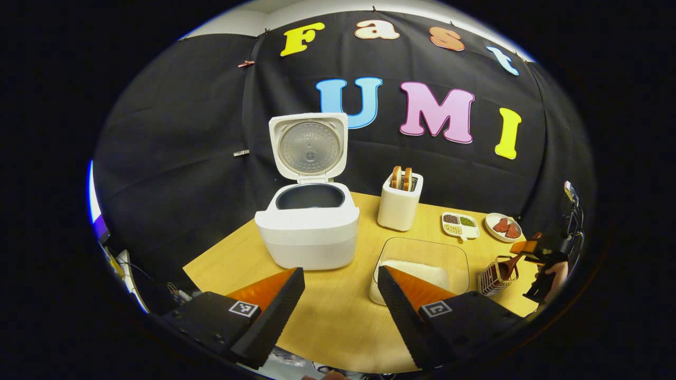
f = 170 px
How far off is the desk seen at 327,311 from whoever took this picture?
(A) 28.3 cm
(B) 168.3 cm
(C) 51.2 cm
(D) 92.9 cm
A
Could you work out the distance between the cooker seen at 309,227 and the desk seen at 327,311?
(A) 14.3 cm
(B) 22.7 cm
B
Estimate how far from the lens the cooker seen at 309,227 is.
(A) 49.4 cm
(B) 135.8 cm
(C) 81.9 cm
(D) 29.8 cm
D
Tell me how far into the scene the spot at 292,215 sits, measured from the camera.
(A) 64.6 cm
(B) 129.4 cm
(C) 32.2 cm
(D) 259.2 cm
C
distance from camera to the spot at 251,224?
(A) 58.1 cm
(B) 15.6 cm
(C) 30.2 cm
A
